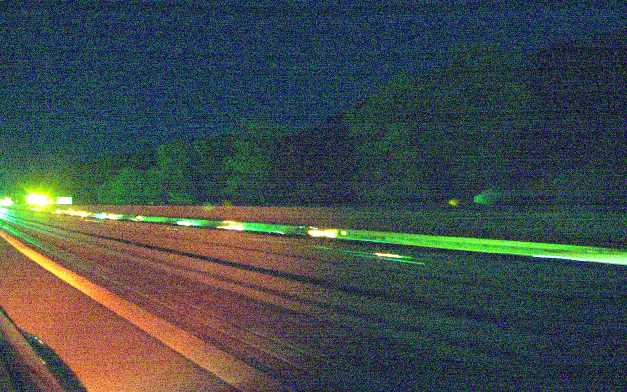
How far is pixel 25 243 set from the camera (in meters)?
12.3

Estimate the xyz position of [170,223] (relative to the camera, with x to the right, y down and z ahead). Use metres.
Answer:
(-2.77, 0.56, 6.52)

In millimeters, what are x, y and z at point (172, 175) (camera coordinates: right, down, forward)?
(-31377, -4400, 75052)

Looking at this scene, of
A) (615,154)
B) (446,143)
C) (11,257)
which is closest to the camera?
(11,257)

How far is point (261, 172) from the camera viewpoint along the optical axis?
49805mm

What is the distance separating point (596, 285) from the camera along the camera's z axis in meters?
1.71

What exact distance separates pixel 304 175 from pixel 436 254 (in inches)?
2945

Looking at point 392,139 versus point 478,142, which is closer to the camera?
point 392,139

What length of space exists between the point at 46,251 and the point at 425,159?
106ft

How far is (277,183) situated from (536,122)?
172ft

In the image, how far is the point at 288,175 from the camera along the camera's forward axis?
252ft

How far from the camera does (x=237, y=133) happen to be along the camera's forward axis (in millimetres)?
57576

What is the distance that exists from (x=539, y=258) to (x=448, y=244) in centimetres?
56

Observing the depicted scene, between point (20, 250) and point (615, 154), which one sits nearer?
point (20, 250)

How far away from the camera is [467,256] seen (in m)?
2.14

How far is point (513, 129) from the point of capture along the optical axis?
33.9 meters

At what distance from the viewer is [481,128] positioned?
1229 inches

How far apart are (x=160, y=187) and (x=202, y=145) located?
1308 centimetres

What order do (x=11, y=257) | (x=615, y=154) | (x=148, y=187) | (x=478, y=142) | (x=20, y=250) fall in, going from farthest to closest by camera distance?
(x=148, y=187) → (x=615, y=154) → (x=478, y=142) → (x=20, y=250) → (x=11, y=257)

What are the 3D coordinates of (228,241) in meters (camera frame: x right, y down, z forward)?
(-3.68, 2.07, 14.99)

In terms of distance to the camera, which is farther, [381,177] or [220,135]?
[220,135]

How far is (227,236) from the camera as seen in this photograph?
14.8m

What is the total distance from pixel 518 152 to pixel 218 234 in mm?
35322
